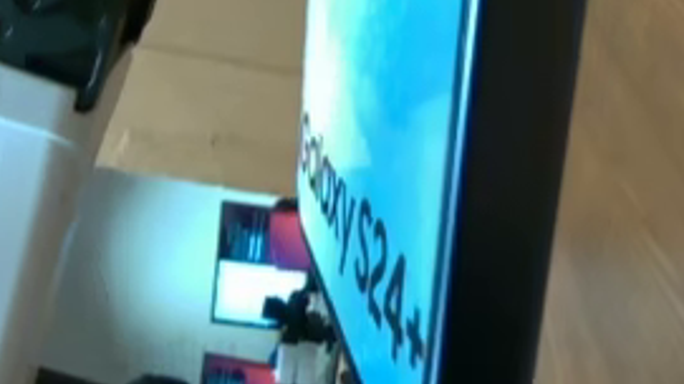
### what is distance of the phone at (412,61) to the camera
61mm

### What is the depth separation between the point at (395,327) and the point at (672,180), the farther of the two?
490mm

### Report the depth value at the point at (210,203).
3649mm

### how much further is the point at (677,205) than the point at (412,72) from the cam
478mm

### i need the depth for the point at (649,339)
555mm

